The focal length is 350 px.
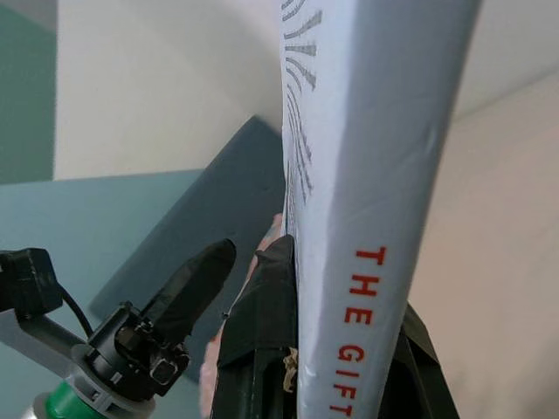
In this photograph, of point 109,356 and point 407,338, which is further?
point 109,356

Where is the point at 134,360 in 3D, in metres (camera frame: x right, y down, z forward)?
(-0.086, 0.092, 0.207)

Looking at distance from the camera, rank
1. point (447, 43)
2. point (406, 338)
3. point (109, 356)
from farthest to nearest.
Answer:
point (109, 356), point (406, 338), point (447, 43)

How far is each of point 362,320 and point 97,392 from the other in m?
0.205

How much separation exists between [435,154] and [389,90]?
0.044 ft

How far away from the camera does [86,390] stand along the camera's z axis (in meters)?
0.202

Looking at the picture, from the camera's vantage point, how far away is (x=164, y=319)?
0.698ft

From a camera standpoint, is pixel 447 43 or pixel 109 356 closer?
pixel 447 43

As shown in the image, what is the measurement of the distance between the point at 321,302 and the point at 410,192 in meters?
0.025

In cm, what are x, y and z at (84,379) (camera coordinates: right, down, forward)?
(-11.3, 10.1, 20.3)

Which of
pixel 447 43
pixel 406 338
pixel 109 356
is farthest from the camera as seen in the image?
pixel 109 356

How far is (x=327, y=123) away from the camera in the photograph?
0.060 m

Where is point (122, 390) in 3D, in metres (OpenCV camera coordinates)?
(-0.093, 0.109, 0.207)

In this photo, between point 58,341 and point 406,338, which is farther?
point 58,341

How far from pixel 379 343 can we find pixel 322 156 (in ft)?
0.117

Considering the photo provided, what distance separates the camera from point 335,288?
0.205 feet

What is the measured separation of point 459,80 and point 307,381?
2.35 inches

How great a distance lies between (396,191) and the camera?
5.8 centimetres

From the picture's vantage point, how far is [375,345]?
6.5 centimetres

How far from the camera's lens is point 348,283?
2.44 inches

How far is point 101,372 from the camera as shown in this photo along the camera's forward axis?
20.5 cm

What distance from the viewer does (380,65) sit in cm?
5.3

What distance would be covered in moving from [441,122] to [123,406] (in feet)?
0.739
